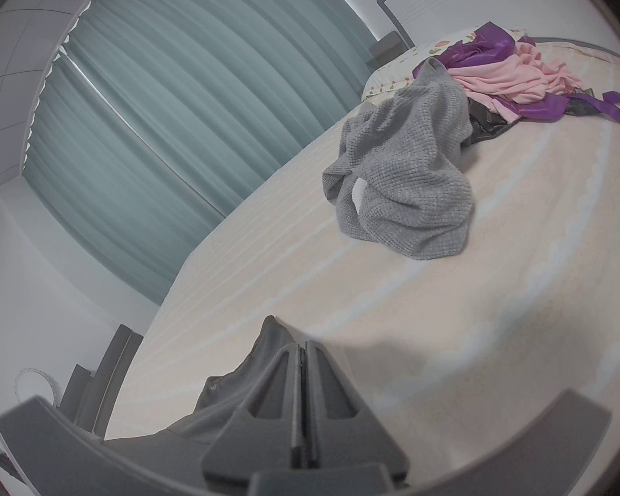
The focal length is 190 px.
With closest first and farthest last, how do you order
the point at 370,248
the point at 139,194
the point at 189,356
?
the point at 370,248 < the point at 189,356 < the point at 139,194

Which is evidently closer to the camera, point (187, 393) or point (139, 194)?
point (187, 393)

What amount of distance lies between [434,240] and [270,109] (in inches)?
52.90

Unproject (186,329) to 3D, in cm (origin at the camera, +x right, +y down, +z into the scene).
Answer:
(-30.8, 20.6, 40.3)

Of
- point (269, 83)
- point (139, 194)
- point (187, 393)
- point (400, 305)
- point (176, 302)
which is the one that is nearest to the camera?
point (400, 305)

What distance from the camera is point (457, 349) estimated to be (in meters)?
0.093

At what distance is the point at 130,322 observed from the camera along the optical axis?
58.80 inches

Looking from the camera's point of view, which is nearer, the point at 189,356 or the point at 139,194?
the point at 189,356

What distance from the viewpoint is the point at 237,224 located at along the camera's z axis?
0.766 meters

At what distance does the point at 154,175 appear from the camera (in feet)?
3.884

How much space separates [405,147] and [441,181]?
39 millimetres

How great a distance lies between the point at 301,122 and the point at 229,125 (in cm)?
48.7

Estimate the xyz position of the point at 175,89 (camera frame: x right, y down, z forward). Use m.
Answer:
(-0.891, -1.077, 0.872)

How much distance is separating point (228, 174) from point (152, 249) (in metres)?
1.176

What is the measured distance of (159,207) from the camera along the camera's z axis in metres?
1.337

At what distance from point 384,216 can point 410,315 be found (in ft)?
0.252

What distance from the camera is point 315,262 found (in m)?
0.244

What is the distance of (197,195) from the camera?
132.3cm

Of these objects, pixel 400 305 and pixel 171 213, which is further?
pixel 171 213

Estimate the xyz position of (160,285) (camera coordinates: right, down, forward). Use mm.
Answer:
(-1681, 425, 1783)

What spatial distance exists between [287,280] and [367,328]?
140mm

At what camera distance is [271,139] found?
1.172 metres

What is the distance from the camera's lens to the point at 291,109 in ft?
3.563
